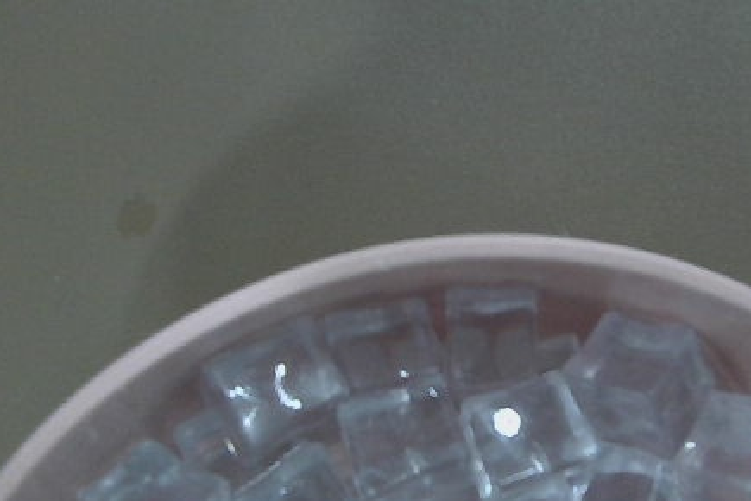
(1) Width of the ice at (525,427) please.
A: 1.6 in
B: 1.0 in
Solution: B: 1.0 in
